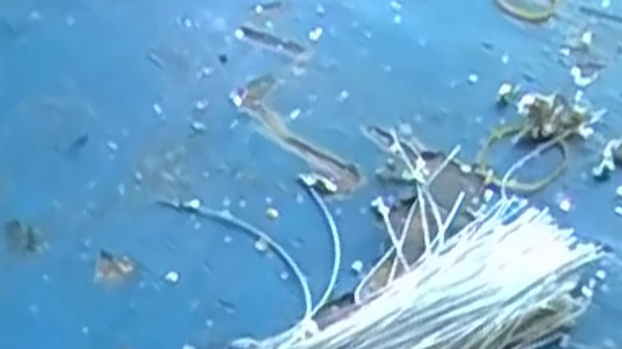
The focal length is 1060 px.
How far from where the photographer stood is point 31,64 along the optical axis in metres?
0.574

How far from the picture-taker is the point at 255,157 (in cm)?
51.4

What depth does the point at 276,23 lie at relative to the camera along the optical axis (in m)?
0.609

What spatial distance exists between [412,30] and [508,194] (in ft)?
0.487

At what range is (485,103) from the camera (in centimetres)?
55.0

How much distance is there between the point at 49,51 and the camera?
0.585 m

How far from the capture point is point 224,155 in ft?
1.692

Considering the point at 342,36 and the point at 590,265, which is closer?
the point at 590,265

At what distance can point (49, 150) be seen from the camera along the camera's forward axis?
0.517 meters

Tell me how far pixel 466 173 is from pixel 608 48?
5.42 inches

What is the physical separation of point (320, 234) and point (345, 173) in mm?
44

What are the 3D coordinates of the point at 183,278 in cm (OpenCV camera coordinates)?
(-5.5, 4.5, 45.3)

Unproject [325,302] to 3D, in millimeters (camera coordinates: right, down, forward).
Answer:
(6, 54, 443)

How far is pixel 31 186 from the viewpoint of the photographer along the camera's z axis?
0.492m

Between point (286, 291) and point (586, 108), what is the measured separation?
0.657 ft

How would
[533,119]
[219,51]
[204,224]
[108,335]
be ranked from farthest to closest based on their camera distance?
[219,51] > [533,119] > [204,224] > [108,335]

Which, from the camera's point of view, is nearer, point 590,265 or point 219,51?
point 590,265

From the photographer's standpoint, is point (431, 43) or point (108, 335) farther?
point (431, 43)

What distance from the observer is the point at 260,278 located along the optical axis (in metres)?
0.453

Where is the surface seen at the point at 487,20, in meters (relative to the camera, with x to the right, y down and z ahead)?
(0.101, -0.088, 0.613)

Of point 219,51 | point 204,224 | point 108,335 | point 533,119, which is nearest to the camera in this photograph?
point 108,335

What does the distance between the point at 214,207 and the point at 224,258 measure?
3.3 centimetres

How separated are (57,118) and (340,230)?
0.537 ft
